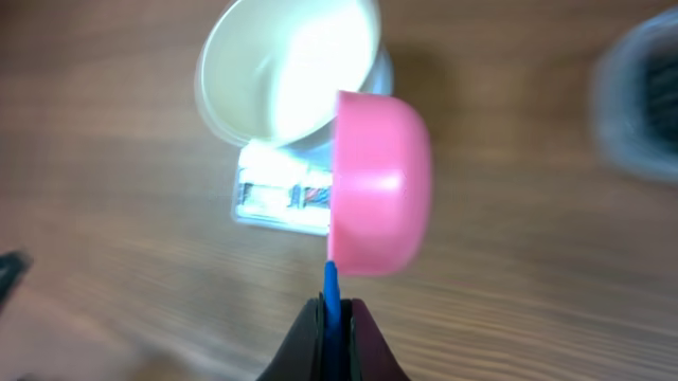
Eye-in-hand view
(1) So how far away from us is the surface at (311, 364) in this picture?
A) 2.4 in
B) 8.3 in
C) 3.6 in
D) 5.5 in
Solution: A)
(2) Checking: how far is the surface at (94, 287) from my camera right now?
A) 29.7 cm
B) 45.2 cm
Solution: B)
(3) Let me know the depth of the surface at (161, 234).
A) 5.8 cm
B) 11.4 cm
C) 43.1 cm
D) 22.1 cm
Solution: C)
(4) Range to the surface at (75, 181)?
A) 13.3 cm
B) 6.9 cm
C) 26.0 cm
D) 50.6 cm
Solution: D)
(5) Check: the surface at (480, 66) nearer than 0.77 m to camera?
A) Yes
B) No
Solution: A)
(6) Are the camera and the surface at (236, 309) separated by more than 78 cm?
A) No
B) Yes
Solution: A)
